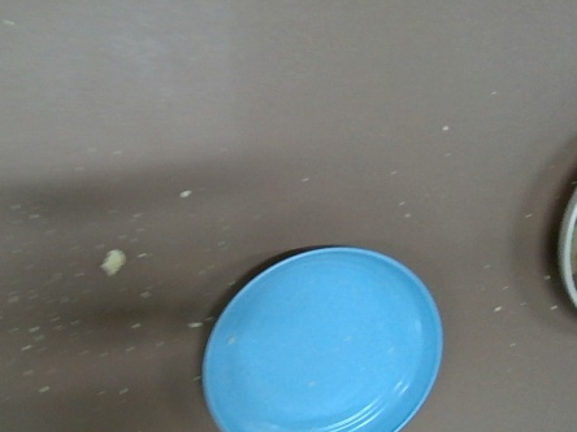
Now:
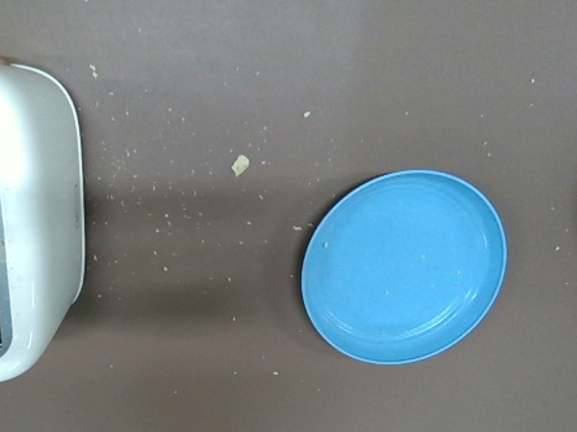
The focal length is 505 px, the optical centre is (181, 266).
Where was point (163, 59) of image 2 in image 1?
out of view
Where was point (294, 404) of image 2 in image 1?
out of view
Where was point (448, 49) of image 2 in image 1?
[344, 102]
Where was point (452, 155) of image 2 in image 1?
[365, 220]
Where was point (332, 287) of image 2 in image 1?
[246, 386]
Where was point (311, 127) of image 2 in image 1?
[193, 208]
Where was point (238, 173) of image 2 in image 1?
[114, 270]
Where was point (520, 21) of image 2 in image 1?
[421, 63]
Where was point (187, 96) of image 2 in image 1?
[35, 188]
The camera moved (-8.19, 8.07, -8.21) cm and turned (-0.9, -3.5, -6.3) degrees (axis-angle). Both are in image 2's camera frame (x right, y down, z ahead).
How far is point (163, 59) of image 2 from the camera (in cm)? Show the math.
In image 1: out of view, so can't triangulate
Depth ≈ 44.1 cm
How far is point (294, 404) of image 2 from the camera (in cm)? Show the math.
In image 1: out of view, so can't triangulate
Depth ≈ 55.5 cm
